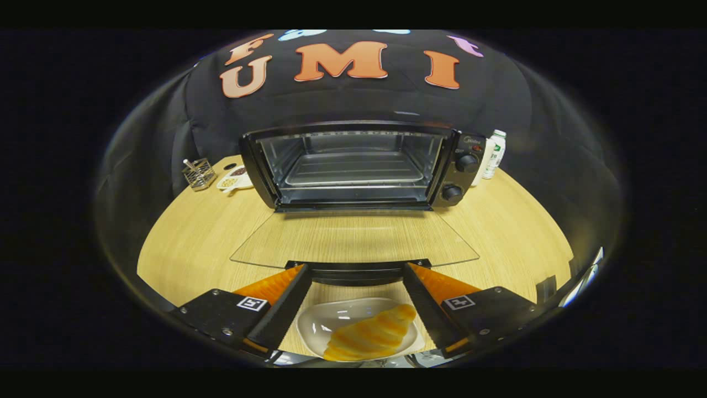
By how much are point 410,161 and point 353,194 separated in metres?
0.163

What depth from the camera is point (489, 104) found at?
24.93 inches

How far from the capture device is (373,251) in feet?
0.935

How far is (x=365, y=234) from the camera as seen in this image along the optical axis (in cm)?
31.6

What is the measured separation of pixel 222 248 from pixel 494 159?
75.4 cm

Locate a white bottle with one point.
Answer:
(494, 153)

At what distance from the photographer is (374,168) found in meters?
0.361

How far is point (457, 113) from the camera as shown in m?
0.726

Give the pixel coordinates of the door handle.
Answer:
(356, 272)

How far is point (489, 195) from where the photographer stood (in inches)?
15.98

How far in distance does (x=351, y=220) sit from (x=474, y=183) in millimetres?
360

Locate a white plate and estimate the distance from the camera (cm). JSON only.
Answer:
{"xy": [326, 320], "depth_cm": 18.5}

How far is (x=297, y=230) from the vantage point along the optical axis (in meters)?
0.324

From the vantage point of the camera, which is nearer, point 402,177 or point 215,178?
point 402,177

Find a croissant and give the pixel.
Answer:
(371, 334)

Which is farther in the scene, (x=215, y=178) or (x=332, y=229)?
(x=215, y=178)

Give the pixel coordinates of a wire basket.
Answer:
(200, 173)

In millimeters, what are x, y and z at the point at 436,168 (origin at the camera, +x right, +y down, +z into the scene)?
(131, -74, 280)

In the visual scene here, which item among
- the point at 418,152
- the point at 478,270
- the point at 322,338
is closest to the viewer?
the point at 322,338

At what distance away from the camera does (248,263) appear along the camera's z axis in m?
0.262

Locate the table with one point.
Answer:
[188,237]

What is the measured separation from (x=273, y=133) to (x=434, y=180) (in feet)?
0.916

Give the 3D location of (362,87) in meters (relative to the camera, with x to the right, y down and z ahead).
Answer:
(0.016, -0.643, 0.671)
